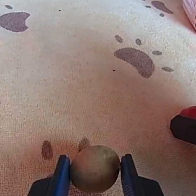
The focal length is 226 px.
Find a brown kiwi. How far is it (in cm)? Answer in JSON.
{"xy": [95, 174], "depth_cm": 11.1}
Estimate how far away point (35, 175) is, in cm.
13.3
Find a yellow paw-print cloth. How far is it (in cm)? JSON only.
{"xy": [23, 81], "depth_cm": 17.8}
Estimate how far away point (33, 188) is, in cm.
9.1
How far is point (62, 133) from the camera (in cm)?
15.7
